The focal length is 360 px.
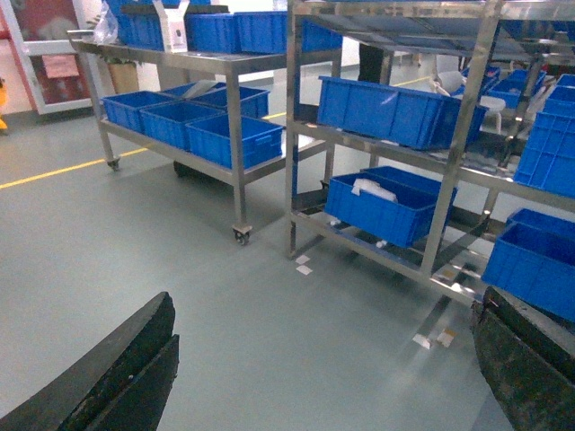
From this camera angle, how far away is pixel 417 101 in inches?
44.86

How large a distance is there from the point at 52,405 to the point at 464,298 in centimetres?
131.4

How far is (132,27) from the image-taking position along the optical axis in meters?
2.064

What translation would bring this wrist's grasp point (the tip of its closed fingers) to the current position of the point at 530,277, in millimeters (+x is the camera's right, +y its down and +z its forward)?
(748, 150, 1059)

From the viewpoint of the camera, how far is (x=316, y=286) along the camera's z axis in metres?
1.638

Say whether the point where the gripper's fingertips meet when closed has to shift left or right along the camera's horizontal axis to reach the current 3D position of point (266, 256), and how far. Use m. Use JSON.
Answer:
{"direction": "left", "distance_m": 0.156}

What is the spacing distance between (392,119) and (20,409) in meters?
1.268

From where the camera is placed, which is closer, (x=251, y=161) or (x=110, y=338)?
(x=110, y=338)

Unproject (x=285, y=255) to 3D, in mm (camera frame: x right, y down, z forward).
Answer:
(-53, 161, 1837)

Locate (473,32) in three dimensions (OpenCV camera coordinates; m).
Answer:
(0.529, -0.569, 1.067)

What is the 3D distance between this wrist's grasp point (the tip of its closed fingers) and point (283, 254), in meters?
1.747

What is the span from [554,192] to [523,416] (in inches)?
36.77

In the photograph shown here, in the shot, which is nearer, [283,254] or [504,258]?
[504,258]

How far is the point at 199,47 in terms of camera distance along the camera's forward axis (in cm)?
193.1

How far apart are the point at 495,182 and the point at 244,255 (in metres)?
1.205

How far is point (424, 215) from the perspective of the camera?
55.28 inches

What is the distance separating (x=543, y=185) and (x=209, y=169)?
145.1cm

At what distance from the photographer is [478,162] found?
1056mm

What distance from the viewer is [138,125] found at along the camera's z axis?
224.9 centimetres

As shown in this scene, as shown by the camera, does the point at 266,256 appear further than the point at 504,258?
Yes

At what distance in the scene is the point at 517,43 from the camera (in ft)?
3.610

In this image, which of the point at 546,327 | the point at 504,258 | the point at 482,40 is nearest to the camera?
the point at 546,327

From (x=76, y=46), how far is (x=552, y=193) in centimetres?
268.3

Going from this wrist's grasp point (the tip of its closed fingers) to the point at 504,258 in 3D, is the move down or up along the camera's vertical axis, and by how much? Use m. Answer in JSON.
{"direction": "down", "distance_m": 0.092}

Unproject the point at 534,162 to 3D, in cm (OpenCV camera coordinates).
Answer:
(55.5, -14.2, 83.7)

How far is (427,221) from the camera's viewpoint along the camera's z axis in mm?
1454

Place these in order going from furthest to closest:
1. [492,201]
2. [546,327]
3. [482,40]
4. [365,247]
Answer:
1. [492,201]
2. [365,247]
3. [482,40]
4. [546,327]
